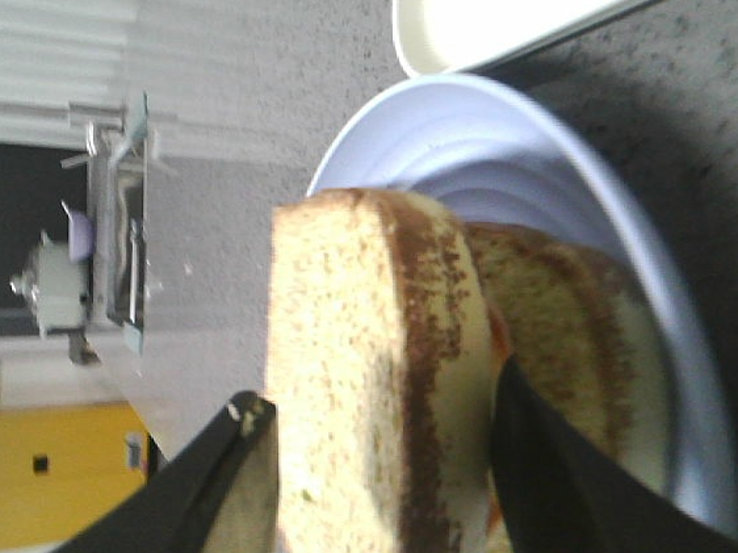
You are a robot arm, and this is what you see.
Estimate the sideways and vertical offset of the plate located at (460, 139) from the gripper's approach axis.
Right 2.5 cm / up 3.5 cm.
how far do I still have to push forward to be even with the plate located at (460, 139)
Roughly 10.3 cm.
